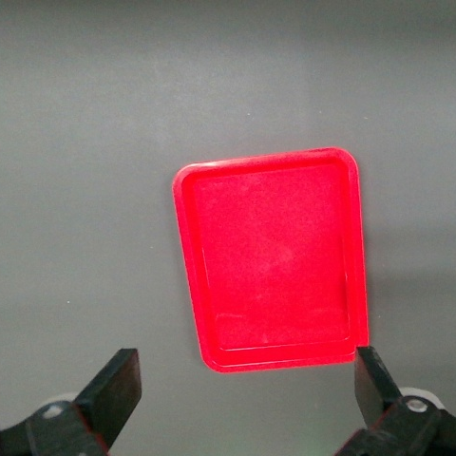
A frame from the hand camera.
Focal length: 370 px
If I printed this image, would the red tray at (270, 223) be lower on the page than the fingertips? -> No.
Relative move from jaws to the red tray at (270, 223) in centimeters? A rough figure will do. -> Right: 1 centimetre, up: 4 centimetres, forward: 41 centimetres.
